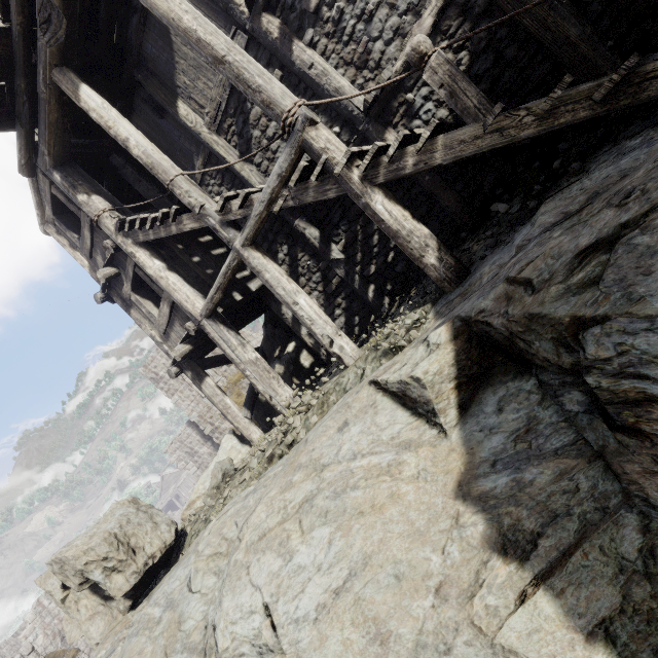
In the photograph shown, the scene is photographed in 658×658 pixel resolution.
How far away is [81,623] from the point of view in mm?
6734

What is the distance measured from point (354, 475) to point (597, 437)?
2.21 metres

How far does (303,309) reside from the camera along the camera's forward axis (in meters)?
5.95

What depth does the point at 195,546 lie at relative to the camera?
5.84 metres

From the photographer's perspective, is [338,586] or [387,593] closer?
[387,593]

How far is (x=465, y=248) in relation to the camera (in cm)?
548

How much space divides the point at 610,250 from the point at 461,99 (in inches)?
96.7

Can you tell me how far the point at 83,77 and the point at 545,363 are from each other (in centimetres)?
1034

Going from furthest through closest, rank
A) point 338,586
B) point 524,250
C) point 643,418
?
point 524,250 → point 338,586 → point 643,418

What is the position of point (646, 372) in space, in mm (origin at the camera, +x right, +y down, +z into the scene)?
(1888, 260, 1958)

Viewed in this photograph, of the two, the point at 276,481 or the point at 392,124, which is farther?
the point at 392,124

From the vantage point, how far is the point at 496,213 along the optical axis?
5309mm

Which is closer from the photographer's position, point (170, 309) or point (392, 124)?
point (392, 124)

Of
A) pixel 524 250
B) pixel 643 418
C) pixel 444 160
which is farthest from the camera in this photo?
pixel 444 160

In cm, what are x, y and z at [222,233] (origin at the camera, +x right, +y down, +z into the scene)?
(-194, -173, 599)

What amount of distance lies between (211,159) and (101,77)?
110 inches

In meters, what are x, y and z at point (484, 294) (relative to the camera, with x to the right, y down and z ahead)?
(1.65, -0.36, 3.48)

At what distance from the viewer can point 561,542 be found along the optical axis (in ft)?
7.15

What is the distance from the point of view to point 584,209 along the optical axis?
2.94 meters

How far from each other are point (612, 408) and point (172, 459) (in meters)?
27.7

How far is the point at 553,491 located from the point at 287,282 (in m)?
4.75

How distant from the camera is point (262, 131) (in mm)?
7141

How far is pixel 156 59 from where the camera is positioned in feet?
24.5
